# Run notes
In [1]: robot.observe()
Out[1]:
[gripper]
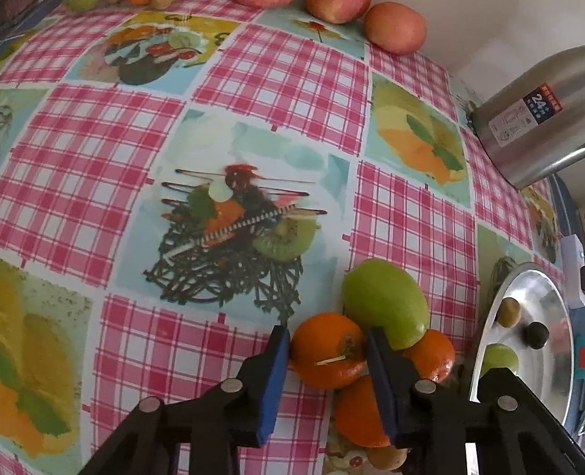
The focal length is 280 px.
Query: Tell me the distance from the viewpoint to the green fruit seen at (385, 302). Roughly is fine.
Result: 12 cm.
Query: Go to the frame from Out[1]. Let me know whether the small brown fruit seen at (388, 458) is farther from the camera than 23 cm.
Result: No.
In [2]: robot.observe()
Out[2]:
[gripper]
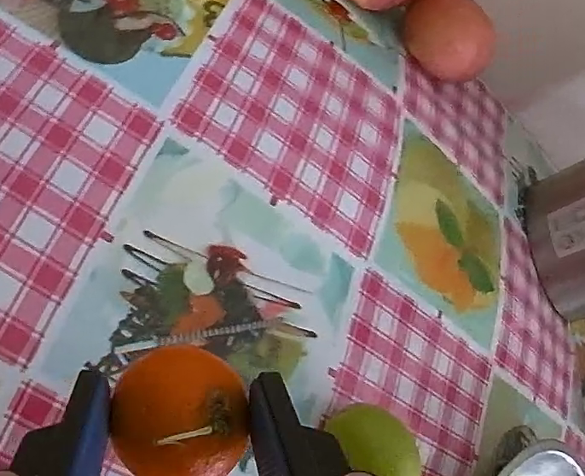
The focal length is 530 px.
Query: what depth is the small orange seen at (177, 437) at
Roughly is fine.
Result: 11 cm.
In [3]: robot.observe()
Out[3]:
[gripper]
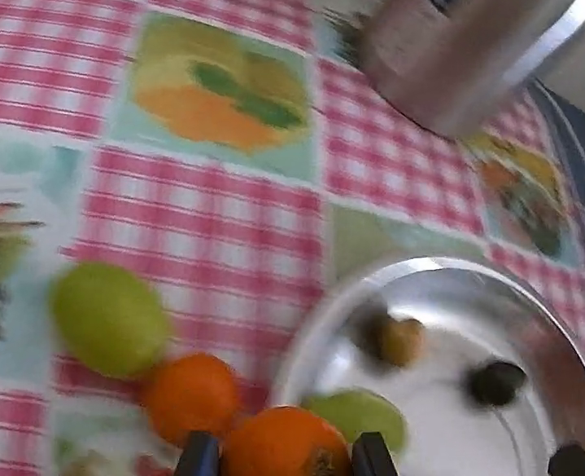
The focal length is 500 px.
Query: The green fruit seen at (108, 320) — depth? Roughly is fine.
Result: 16 cm.
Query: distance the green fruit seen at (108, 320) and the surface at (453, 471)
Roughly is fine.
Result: 19 cm.
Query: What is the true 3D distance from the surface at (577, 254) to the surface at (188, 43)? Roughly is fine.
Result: 34 cm.
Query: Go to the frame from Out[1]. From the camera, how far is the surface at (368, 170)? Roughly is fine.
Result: 19 cm.
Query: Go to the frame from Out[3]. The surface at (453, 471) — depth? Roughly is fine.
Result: 23 cm.
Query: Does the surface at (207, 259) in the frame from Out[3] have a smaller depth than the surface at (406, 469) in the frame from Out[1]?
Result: No.
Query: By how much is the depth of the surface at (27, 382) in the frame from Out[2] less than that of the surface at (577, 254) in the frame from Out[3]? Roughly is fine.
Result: 21 cm.
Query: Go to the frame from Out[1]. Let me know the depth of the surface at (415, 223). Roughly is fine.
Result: 19 cm.
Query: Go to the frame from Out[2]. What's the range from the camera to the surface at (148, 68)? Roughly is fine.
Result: 23 cm.
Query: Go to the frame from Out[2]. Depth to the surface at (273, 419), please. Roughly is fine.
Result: 10 cm.
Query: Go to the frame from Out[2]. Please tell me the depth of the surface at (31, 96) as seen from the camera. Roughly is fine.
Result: 19 cm.
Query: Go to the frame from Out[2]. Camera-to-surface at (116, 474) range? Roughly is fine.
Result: 17 cm.
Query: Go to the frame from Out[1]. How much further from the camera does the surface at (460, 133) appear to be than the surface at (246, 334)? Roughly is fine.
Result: 12 cm.
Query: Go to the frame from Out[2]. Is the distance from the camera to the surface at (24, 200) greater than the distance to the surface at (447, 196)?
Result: No.
